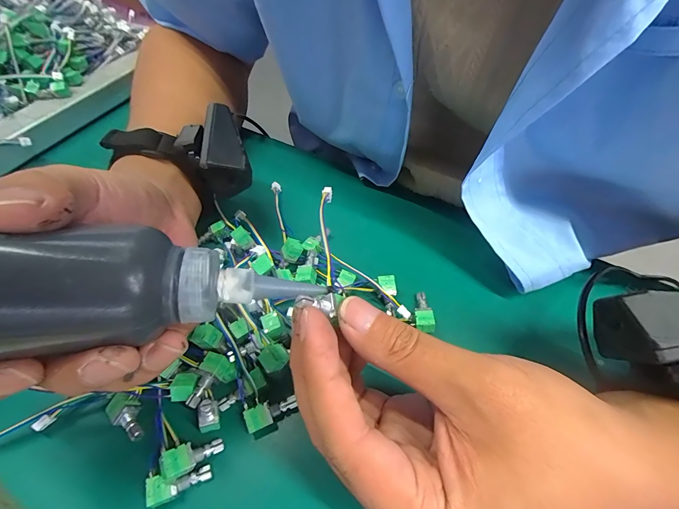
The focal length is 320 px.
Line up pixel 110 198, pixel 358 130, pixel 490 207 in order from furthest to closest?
pixel 358 130 → pixel 490 207 → pixel 110 198

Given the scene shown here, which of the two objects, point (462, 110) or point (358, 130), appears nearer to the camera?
point (462, 110)

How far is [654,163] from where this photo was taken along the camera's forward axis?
6.81 inches

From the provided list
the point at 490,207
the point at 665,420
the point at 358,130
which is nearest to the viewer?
the point at 665,420

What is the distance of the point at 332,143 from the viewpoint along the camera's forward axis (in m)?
0.285

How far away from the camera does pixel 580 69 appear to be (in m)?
0.130

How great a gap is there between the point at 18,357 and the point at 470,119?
258mm

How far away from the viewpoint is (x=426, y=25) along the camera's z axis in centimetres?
18.7

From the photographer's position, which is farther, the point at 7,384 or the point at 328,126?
the point at 328,126

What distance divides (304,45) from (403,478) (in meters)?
0.256

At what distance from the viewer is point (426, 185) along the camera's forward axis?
268 millimetres

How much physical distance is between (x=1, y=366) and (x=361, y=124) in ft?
0.780

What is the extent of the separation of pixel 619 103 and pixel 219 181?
230 mm

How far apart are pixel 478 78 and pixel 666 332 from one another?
0.159 metres

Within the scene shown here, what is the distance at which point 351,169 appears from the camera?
0.330 metres

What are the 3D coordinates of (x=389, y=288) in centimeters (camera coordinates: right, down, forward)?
(3.3, 2.3, 21.5)

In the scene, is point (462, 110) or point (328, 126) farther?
point (328, 126)

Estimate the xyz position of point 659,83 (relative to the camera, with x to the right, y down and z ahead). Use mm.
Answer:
(145, -77, 147)

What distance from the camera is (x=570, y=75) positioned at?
133 mm

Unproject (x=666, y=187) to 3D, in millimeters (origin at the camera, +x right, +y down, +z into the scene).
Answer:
(192, -39, 191)

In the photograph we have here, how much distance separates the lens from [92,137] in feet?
1.210

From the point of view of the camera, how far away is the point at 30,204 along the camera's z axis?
3.87 inches

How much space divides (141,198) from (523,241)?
0.231m
